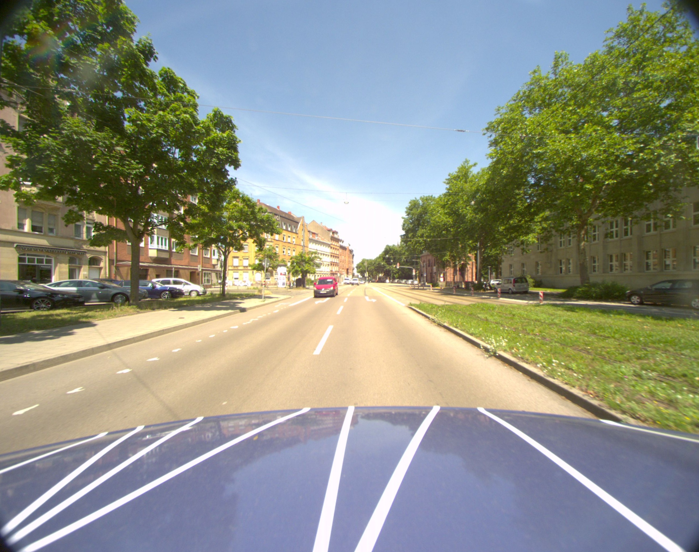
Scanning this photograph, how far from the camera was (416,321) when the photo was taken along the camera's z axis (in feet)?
28.1

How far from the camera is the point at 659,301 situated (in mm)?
14303

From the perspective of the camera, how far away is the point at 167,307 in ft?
43.5

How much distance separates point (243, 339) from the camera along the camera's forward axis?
7.29 metres

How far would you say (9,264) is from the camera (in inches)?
752

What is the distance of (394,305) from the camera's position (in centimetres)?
1314

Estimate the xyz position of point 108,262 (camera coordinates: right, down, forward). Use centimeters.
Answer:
(-2458, -133, 2598)

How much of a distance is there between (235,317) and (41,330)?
5602 millimetres

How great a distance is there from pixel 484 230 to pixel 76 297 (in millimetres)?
36592

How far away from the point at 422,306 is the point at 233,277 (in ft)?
194

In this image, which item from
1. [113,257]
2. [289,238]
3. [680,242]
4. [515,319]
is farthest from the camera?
[289,238]

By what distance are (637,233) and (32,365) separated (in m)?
38.6

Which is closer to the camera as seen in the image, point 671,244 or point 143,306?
point 143,306

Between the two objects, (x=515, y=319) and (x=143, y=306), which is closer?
(x=515, y=319)

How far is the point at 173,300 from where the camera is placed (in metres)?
16.8

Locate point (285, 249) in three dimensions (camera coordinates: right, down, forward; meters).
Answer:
(-17.28, -7.14, 68.12)

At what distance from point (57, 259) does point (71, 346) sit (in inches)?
967

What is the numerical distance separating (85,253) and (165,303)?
16.5 m

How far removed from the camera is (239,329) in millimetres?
8858

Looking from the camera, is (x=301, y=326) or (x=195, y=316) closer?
(x=301, y=326)

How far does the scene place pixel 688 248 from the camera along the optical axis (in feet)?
65.8

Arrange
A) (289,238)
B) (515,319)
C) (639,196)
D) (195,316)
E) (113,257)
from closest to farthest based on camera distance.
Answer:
(515,319), (195,316), (639,196), (113,257), (289,238)

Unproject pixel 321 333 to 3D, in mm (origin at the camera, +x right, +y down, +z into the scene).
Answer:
(-864, 1779, 7729)
